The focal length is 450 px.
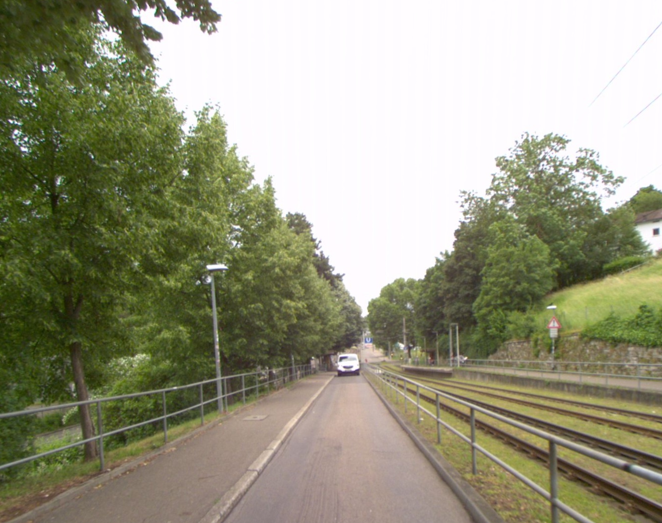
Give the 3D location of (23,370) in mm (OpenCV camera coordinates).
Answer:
(-4123, 1483, 6065)

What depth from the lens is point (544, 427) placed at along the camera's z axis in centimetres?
1043

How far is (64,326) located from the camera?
7.42 m

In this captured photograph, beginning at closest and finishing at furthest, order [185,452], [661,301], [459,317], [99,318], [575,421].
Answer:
[185,452] → [99,318] → [575,421] → [661,301] → [459,317]

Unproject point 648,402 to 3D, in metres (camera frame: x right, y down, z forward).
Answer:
(10.17, 4.44, 13.46)

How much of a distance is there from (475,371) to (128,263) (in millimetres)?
32481

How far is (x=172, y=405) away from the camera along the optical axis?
1539 cm

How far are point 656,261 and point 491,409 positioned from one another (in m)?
27.9

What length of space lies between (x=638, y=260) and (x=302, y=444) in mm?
43120

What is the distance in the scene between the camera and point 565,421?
11.1 meters

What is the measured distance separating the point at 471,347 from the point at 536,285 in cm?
1159

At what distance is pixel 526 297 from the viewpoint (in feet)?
126

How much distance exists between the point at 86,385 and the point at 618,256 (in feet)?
165

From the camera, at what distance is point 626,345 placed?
65.1 feet

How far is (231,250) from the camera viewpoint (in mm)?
14437

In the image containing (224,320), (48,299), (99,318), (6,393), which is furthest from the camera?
(224,320)

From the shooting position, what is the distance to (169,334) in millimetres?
13015

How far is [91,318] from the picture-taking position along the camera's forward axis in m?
8.07

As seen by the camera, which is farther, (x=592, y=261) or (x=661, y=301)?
(x=592, y=261)

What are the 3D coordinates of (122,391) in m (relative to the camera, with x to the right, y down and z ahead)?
(-7.47, 4.71, 15.99)

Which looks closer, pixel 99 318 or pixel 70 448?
pixel 99 318

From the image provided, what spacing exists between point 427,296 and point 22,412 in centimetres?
6155

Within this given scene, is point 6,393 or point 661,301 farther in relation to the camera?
point 661,301
